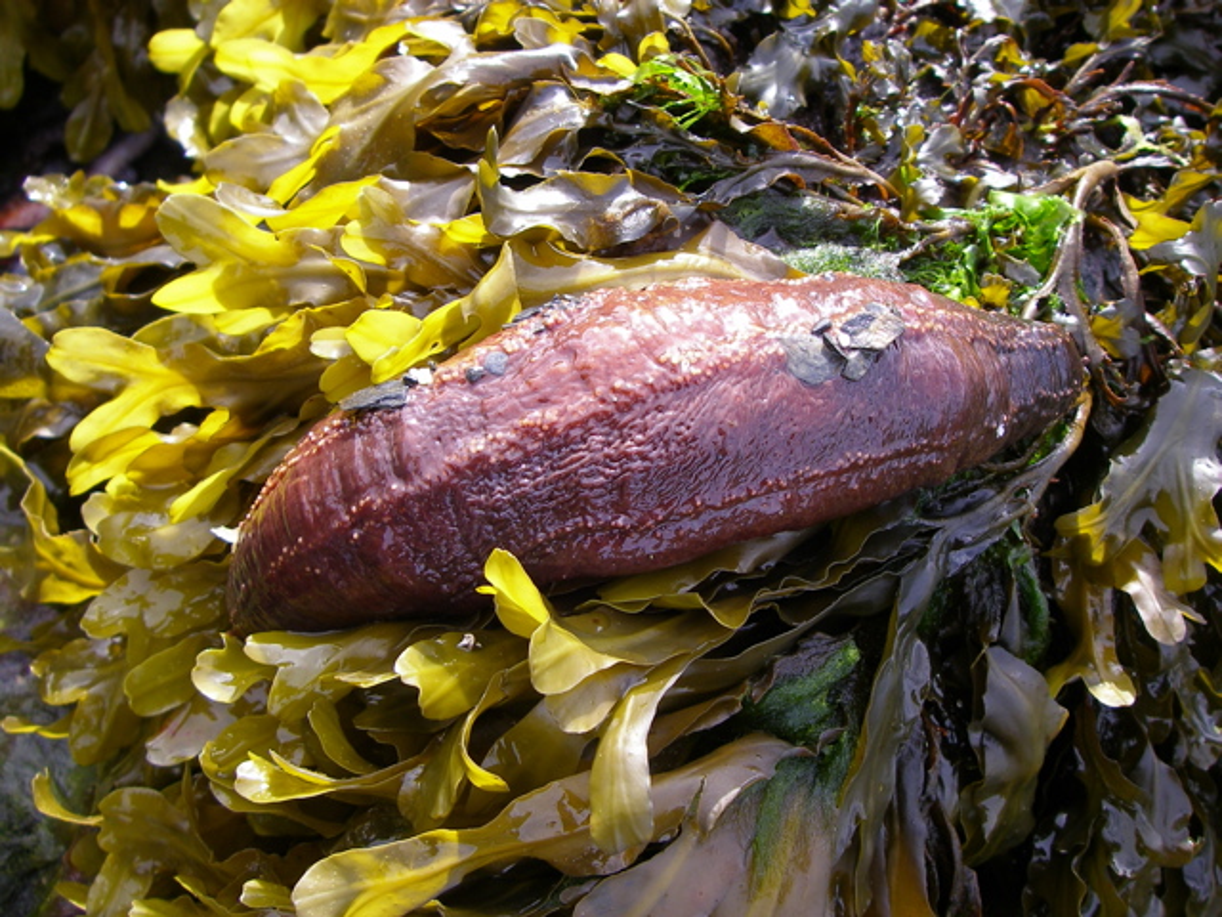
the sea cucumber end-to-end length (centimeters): 20
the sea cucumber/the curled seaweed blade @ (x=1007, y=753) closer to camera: sea cucumber
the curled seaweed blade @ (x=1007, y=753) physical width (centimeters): 2
